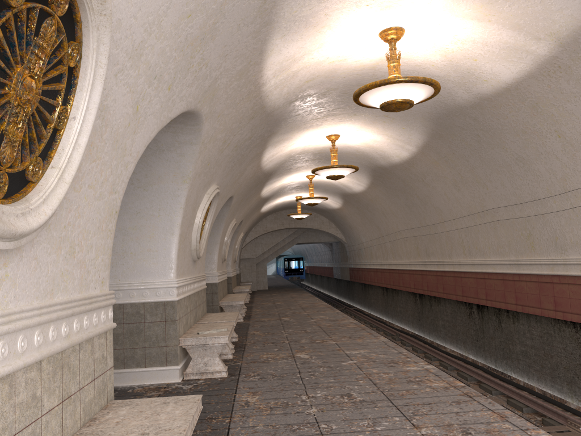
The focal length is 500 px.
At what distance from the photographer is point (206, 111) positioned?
505 centimetres

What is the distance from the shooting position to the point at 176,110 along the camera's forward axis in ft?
13.7

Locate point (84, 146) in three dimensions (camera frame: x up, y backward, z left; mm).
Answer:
(350, -2454, 1003)

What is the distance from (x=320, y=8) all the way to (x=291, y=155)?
6996 millimetres

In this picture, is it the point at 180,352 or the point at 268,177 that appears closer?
the point at 180,352

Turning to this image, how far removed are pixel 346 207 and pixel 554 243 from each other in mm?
12204

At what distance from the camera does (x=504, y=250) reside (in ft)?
30.5

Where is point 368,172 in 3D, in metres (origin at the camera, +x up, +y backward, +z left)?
(1.23, -13.69, -2.12)

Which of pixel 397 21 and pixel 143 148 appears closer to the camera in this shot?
pixel 143 148

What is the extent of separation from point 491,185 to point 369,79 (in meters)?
3.23

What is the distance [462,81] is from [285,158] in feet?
18.0

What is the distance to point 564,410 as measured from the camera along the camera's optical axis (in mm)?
7489

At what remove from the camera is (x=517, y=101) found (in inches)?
266

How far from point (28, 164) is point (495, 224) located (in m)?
8.91

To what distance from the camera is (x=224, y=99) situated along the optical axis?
5.34 metres

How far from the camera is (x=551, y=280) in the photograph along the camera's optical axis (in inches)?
311

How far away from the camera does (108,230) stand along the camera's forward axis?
11.1 ft

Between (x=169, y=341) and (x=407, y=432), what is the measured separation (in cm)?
324

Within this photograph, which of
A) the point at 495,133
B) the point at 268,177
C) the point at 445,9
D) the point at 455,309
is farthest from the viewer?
the point at 268,177

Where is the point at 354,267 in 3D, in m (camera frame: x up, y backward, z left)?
(-2.38, -24.13, -3.09)

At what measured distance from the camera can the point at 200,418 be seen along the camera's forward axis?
4.57 m

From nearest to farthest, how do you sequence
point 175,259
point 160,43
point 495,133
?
point 160,43
point 175,259
point 495,133

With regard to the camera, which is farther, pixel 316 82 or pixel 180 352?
pixel 316 82
